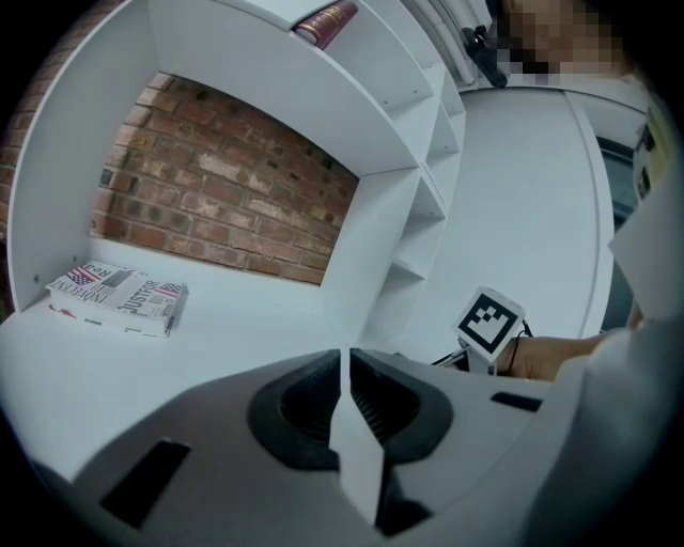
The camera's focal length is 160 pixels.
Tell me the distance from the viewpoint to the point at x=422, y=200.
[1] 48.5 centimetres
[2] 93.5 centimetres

[1]

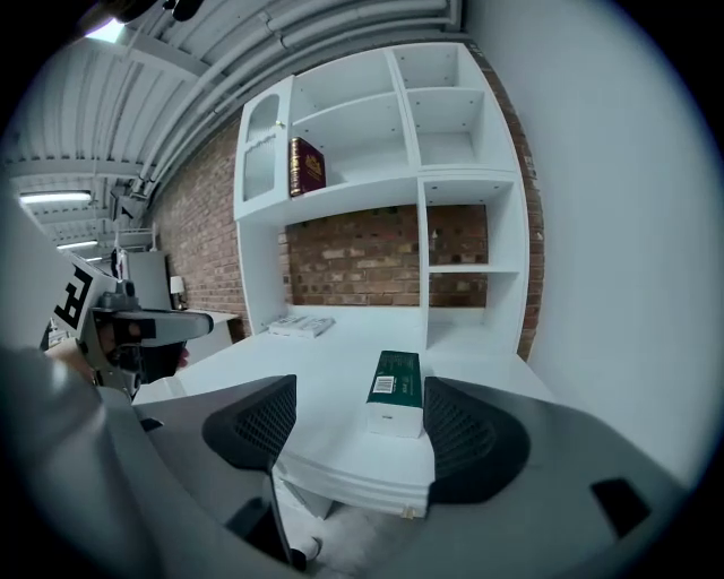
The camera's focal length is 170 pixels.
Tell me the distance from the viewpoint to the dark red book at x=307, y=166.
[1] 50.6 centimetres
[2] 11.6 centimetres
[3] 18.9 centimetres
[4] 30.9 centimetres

[1]

